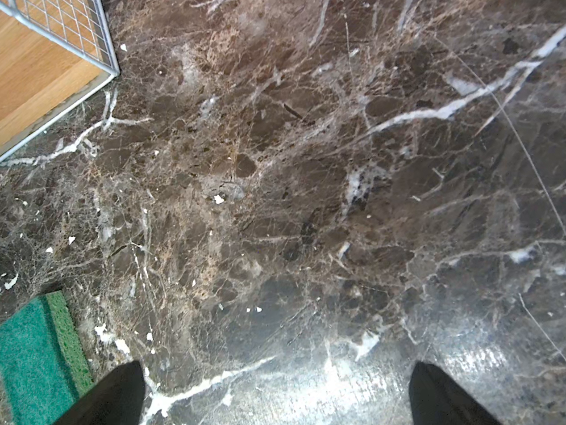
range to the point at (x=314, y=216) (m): 0.203
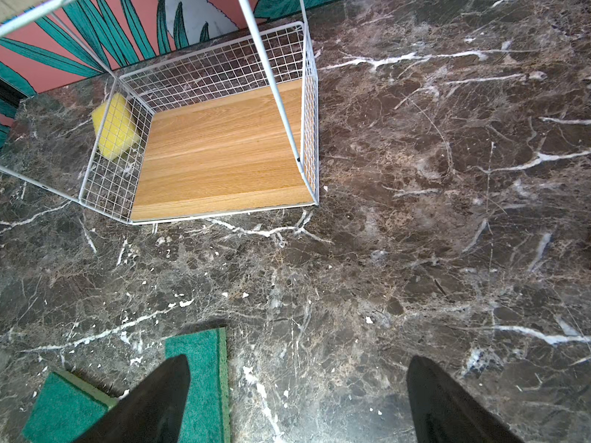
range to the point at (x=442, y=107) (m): 0.321
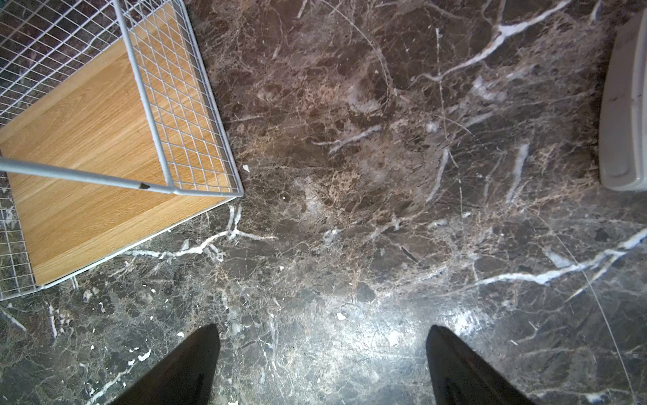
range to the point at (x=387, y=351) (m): 0.198
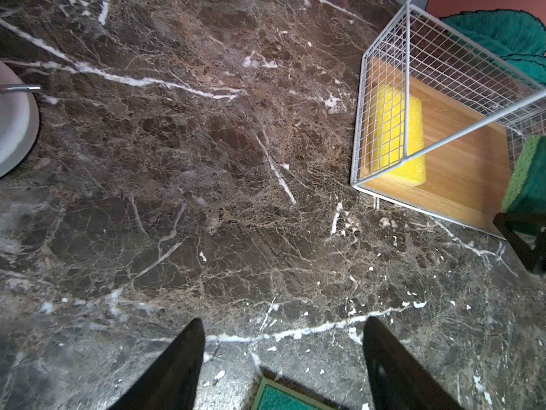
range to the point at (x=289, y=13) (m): 0.306
